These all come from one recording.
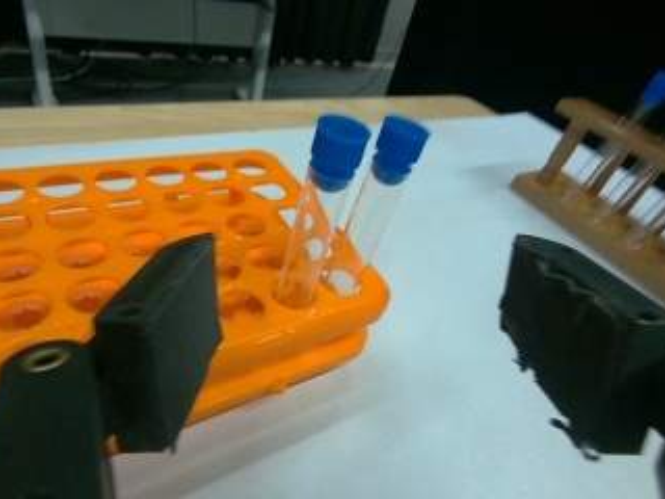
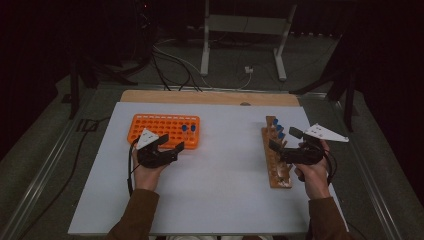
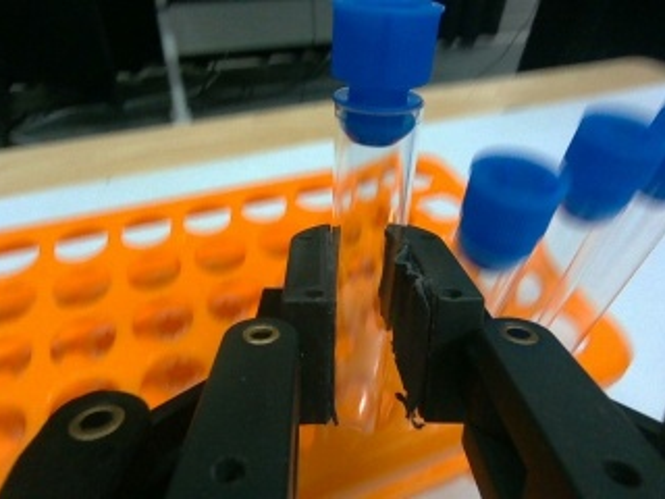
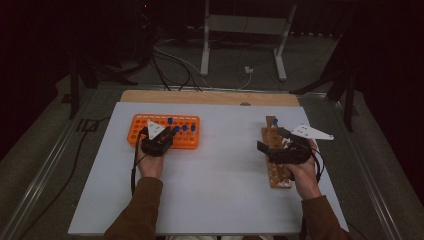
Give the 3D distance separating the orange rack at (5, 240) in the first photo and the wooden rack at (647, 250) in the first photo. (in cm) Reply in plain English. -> ~41.3 cm
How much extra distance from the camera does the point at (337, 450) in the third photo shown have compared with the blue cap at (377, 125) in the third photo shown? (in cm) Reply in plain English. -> Roughly 3.9 cm.
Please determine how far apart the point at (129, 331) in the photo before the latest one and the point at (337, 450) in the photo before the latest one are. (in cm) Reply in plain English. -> Roughly 7.2 cm in a straight line.
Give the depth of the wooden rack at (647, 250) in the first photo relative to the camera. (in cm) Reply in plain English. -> That's 35.5 cm.
